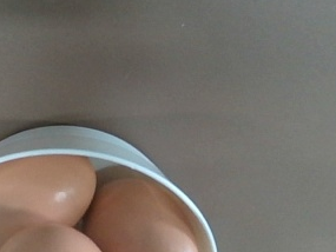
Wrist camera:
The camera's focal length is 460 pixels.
Compared with the surface at 47,198, the surface at 185,138 is farther from the lens by four centimetres.
The surface at 245,222 has a depth from the camera of twenty-three centimetres.
In this image, the depth of the surface at 202,220 is roughly seventeen centimetres.
Along the camera's viewing axis, the surface at 172,238 is seventeen centimetres out.
